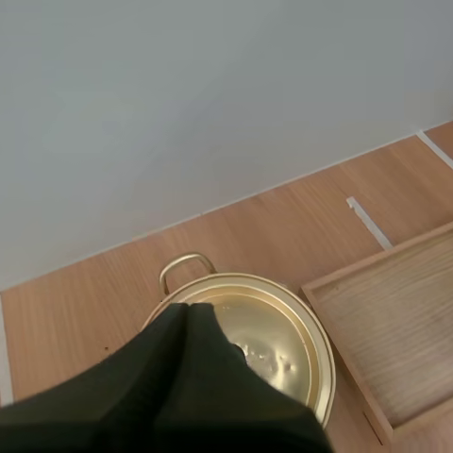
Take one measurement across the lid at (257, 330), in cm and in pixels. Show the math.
True size ≈ 17.3 cm
Endpoints: (159, 277), (335, 373)
Size in the image = √((335 - 159)² + (373 - 277)²) = 200 px
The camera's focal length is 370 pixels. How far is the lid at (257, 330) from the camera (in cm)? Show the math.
Depth = focal length × true size / size in the image = 370 × 17.3 / 200 = 32.0 cm
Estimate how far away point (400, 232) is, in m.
0.455
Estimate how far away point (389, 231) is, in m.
0.457
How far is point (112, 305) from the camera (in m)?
0.418
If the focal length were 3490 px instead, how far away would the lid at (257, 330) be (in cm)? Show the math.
Depth = focal length × true size / size in the image = 3490 × 17.3 / 200 = 301.9 cm
